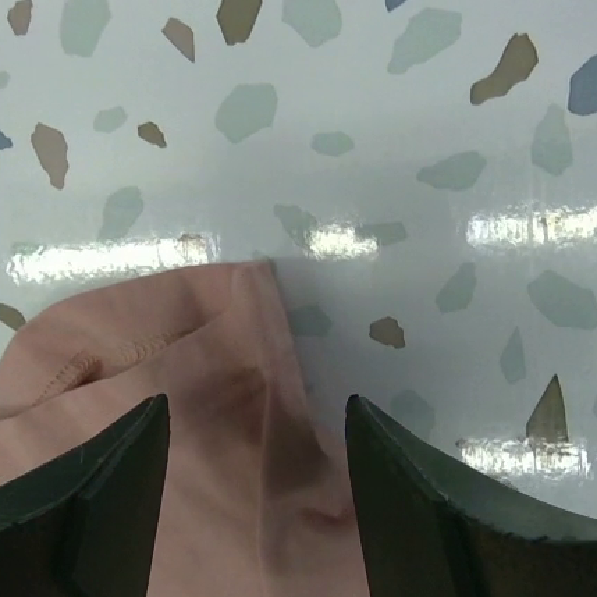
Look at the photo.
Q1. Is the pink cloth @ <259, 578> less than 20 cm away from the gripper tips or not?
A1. Yes.

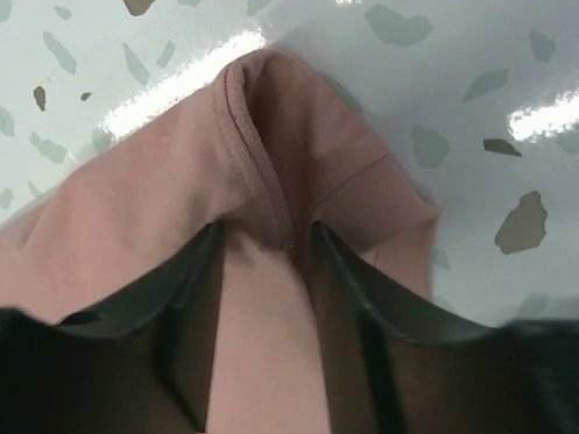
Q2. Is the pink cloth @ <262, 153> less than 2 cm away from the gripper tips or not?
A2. No.

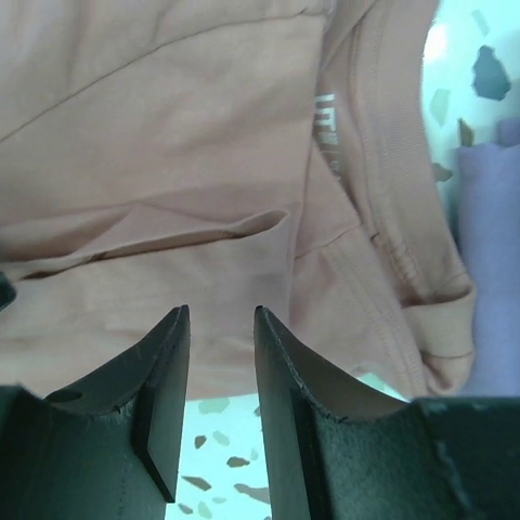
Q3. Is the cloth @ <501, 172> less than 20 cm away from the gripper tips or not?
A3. Yes.

